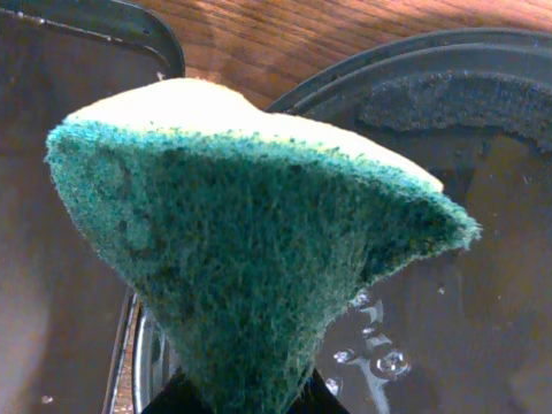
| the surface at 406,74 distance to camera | 198 mm. |
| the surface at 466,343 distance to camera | 233 mm. |
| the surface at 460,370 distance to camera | 235 mm. |
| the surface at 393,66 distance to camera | 192 mm. |
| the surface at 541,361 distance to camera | 244 mm. |
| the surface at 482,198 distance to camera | 223 mm. |
